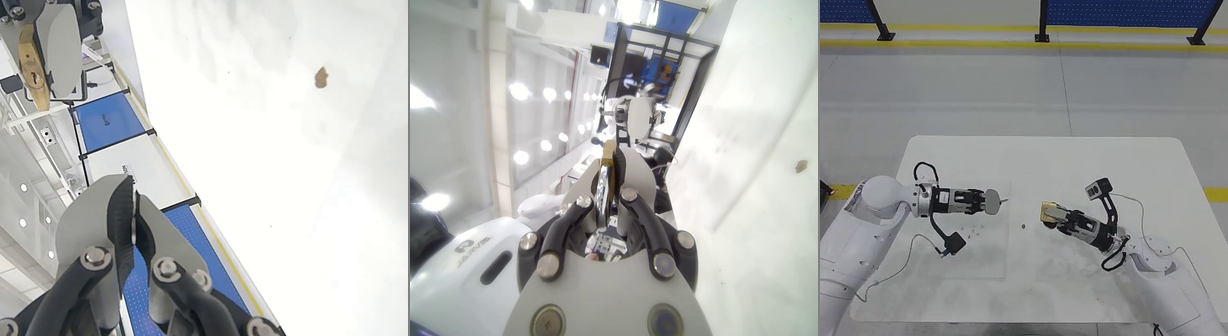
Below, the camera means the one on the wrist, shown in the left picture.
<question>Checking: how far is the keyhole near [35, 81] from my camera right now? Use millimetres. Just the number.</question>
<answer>154</answer>
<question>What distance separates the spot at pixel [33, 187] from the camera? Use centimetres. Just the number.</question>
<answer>525.8</answer>
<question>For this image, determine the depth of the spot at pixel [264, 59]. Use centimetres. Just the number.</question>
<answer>25.7</answer>
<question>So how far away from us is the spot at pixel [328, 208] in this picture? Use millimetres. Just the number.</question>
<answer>239</answer>
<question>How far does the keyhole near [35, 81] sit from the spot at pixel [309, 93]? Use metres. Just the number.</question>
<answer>0.194</answer>
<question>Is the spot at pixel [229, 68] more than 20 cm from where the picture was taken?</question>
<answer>Yes</answer>
